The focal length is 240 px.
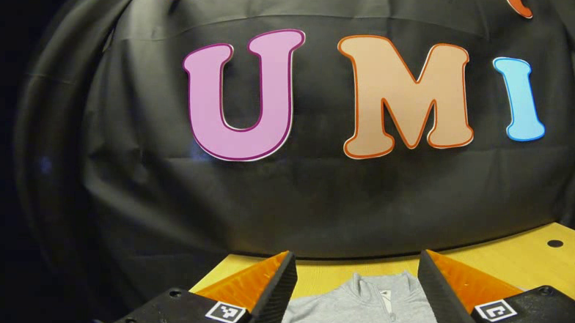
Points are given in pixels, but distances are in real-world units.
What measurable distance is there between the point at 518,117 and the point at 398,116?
34.2cm

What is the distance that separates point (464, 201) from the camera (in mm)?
427

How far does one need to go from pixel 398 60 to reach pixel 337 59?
0.14 metres

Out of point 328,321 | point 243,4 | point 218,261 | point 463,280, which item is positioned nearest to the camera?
point 463,280

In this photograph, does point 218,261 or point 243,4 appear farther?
point 218,261

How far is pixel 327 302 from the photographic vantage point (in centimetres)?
38.4

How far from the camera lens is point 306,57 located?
47.9 cm

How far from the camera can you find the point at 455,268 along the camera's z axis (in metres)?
0.09

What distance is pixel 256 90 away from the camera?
0.51 metres

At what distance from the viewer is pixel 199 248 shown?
626mm

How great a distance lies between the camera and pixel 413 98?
44.6 centimetres

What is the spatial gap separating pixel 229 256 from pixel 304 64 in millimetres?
614

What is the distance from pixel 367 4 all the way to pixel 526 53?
502mm

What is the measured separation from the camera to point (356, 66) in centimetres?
46.0

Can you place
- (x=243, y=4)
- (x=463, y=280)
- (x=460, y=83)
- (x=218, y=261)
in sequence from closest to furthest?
1. (x=463, y=280)
2. (x=460, y=83)
3. (x=243, y=4)
4. (x=218, y=261)

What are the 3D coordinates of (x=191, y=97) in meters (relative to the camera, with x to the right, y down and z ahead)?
(-0.252, -0.173, 0.536)

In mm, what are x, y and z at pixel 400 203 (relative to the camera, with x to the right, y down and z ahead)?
(258, 115, 494)

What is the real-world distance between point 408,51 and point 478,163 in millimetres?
354

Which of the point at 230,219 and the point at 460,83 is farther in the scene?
the point at 230,219

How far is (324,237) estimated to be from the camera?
0.54 m

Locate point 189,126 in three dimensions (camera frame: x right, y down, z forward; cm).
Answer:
(-25.2, -9.4, 55.1)

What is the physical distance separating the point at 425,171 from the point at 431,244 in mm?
225

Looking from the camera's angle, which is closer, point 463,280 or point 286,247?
point 463,280
